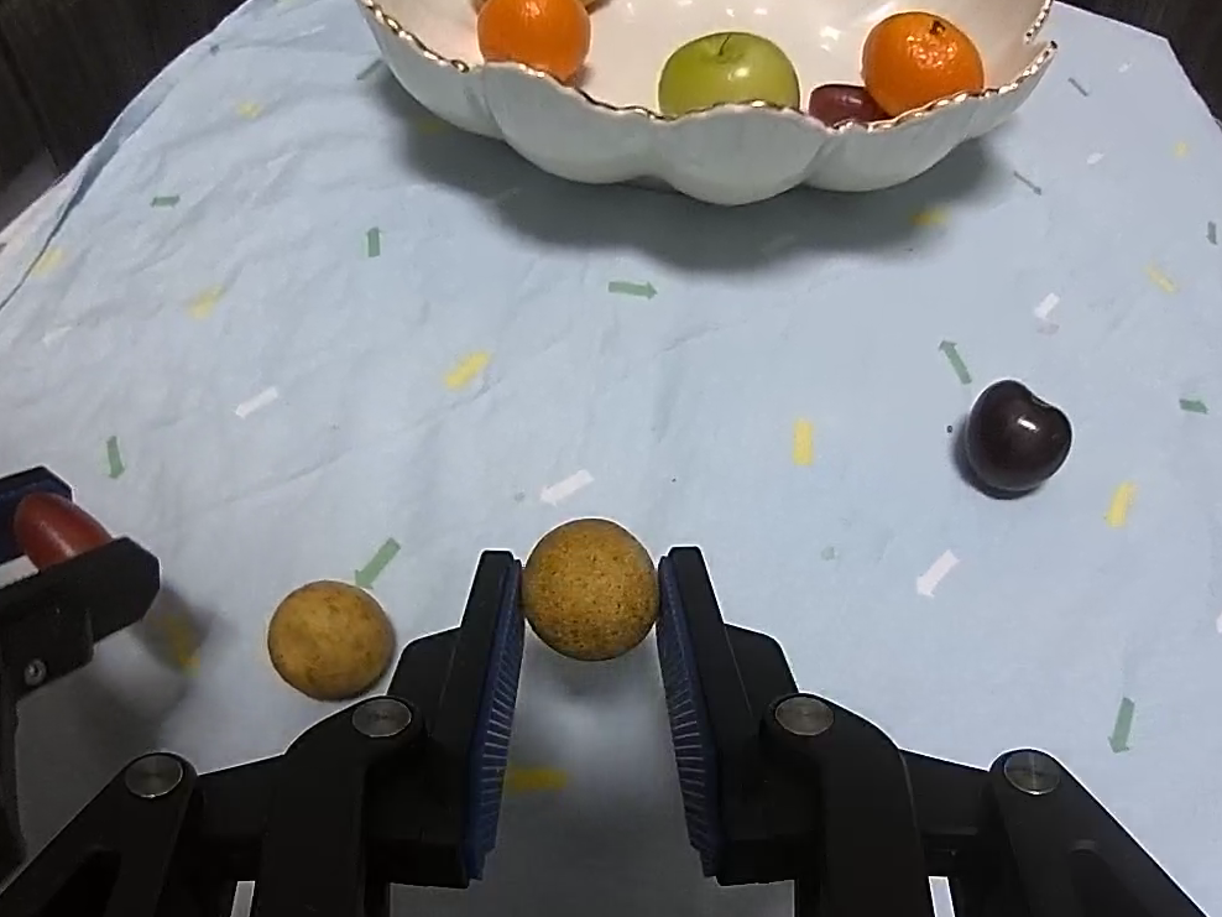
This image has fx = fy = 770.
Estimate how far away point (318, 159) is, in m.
0.281
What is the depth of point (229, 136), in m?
0.293
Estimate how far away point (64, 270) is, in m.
0.248
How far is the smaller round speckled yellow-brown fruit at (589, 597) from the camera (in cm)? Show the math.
Physical size ≈ 2.2 cm
Opposite edges: (589, 519), (589, 660)
Size in the image = 660 - 519 = 141 px
Distance = focal length * physical size / size in the image = 770 * 2.2 / 141 = 12.0 cm
